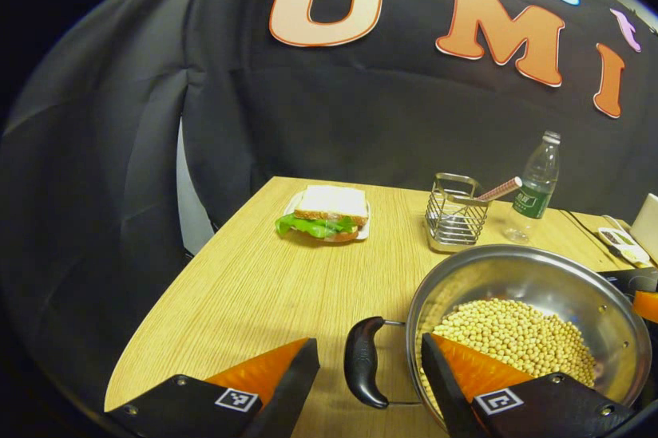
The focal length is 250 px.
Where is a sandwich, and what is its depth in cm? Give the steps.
Position in the image: (330, 212)
Edges: (294, 209), (367, 217)
Apparent span = √((367 − 294)² + (217 − 209)²) = 73 px
True span ≈ 10.2 cm
Distance = focal length × true span ÷ apparent span = 250 × 10.2 ÷ 73 = 34.9 cm
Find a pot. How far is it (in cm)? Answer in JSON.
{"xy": [504, 270], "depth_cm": 24.3}
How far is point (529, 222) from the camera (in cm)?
38.5
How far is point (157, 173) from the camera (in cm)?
45.4
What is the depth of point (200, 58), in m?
0.428
